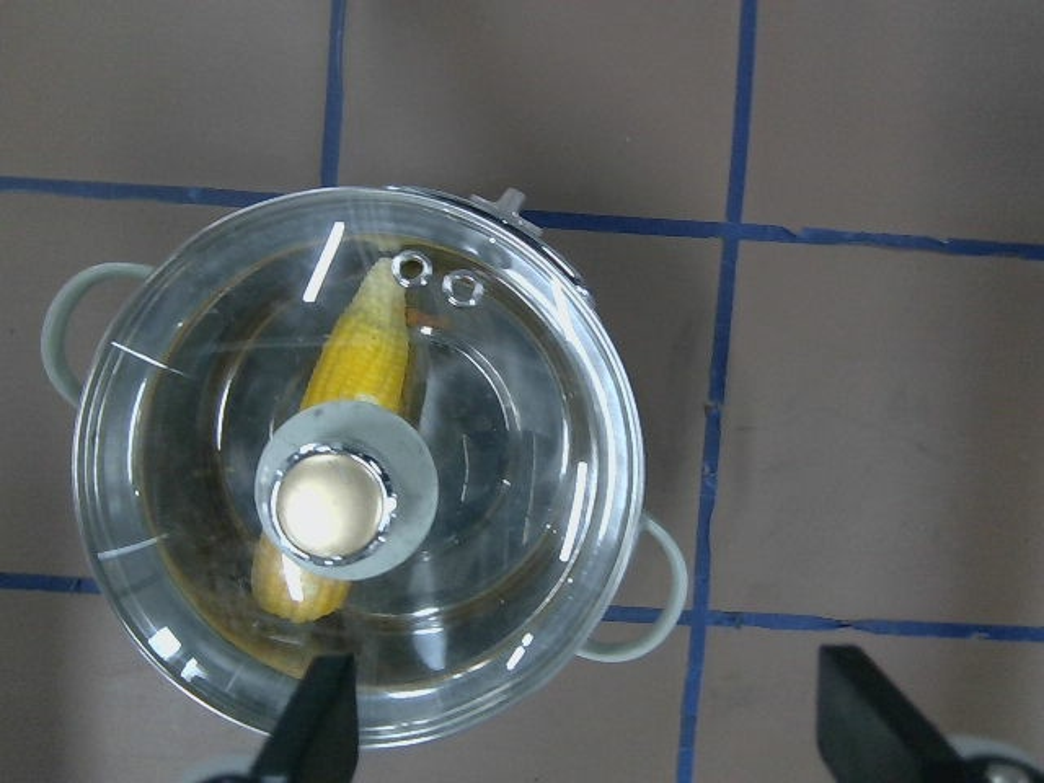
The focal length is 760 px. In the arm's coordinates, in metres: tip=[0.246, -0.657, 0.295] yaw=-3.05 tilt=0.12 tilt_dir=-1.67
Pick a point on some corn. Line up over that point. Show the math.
Corn: at (364, 354)
Spot straight below the gripper: (540, 503)
Error right in the image ≈ -0.084 m
Error up in the image ≈ 0.078 m
Image right, in the arm's axes = (cos(yaw), sin(yaw)) = (cos(-3.05), sin(-3.05)) = (-0.996, -0.091)
Image up, in the arm's axes = (-sin(yaw), cos(yaw)) = (0.091, -0.996)
Move = error right × image right + error up × image up = -0.084 × (-0.996, -0.091) + 0.078 × (0.091, -0.996) = (0.091, -0.070) m
Target = tip + move = (0.246, -0.657) + (0.091, -0.070) = (0.337, -0.727) m
Distance to move = √(0.091² + (-0.070)²) = 0.115 m
Lined up before the move (within 0.02 m)? 0.115 ≥ 0.02, so no
